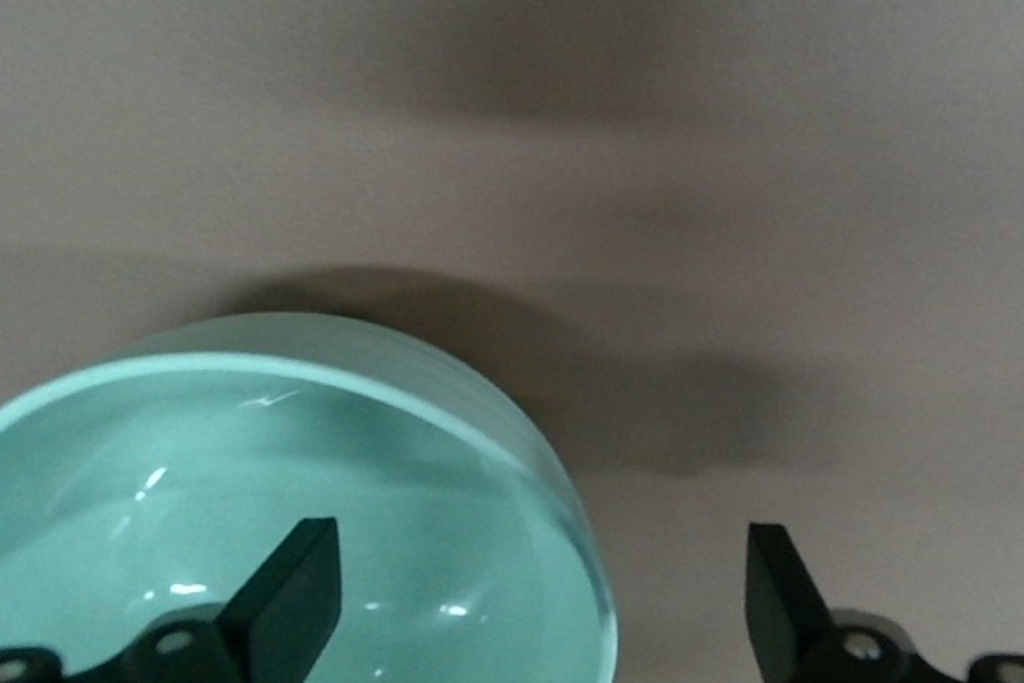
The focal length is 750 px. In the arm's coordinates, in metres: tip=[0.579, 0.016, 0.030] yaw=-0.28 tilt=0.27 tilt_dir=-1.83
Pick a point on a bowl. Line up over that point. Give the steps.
Bowl: pixel (140, 480)
Going straight down, the gripper lands at: (555, 459)
Offset right in the picture ~ -0.095 m
Offset up in the picture ~ 0.008 m (as if seen from straight overhead; perspective puts the point's pixel below the landing spot)
Picture right, in the arm's axes = (cos(yaw), sin(yaw)) = (cos(-0.28), sin(-0.28)) = (0.961, -0.276)
Picture up, in the arm's axes = (-sin(yaw), cos(yaw)) = (0.276, 0.961)
Move = offset right * picture right + offset up * picture up = -0.095 * (0.961, -0.276) + 0.008 * (0.276, 0.961) = (-0.089, 0.034) m
New position = tip + move = (0.579, 0.016) + (-0.089, 0.034) = (0.490, 0.050) m
Length of the move = sqrt((-0.089)**2 + 0.034**2) = 0.095 m
Lined up already (within 0.02 m)? 0.095 >= 0.02, so no
